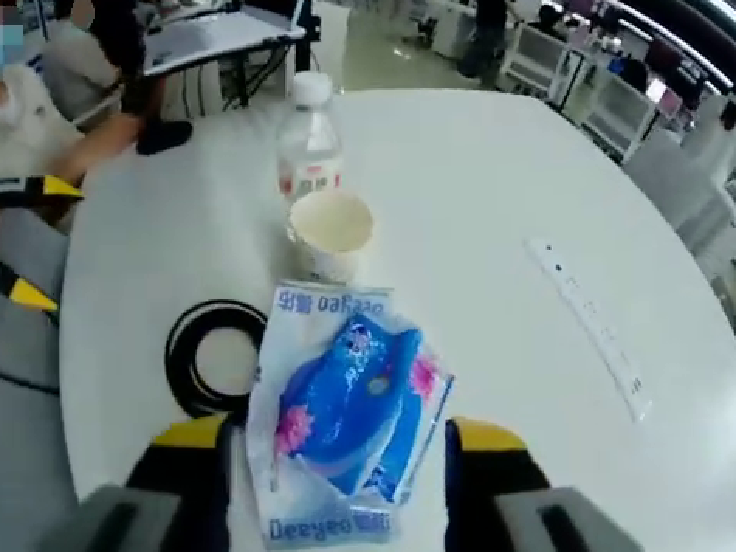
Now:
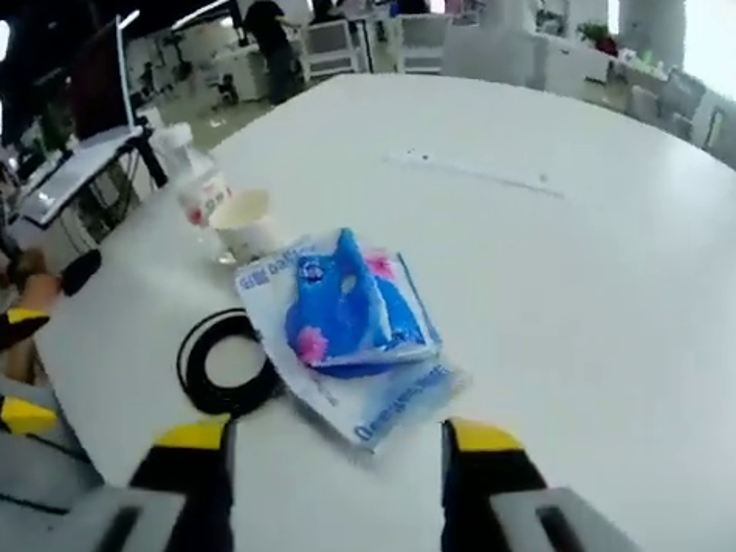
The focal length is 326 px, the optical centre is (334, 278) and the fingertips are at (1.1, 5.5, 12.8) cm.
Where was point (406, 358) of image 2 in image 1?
[365, 497]
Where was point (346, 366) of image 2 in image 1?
[308, 468]
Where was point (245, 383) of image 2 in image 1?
[224, 394]
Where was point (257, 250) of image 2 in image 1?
[321, 271]
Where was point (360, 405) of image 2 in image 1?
[294, 501]
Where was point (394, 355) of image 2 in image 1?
[356, 492]
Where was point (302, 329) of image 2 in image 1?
[297, 406]
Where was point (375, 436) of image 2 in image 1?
[283, 541]
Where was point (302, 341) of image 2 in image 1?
[287, 419]
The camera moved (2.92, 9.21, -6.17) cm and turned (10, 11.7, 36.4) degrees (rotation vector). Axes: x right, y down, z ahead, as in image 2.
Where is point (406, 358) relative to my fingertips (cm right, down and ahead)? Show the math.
In image 1: (365, 497)
Lens distortion: too large to triangulate
Estimated depth ~ 23.5 cm
Right of the camera ~ 5.4 cm
Down from the camera ~ 6.0 cm
From the fingertips = (right, down, depth) - fingertips = (5.4, 6.0, 23.5) - (1.1, 5.5, 12.8) = (4.3, 0.5, 10.7) cm
If I closed now, would that point be between the fingertips? no
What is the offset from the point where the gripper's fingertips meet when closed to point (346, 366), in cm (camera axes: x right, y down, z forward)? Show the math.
In image 1: (308, 468)
Lens distortion: too large to triangulate
Estimated depth ~ 23.9 cm
Right of the camera = (x - centre x) * depth / focal length = (346 - 334) * 23.9 / 326 = 0.9 cm
Down from the camera = (y - centre y) * depth / focal length = (366 - 278) * 23.9 / 326 = 6.5 cm
From the fingertips = (right, down, depth) - fingertips = (0.9, 6.5, 23.9) - (1.1, 5.5, 12.8) = (-0.2, 1.0, 11.1) cm
If I closed now, would that point be between the fingertips? no
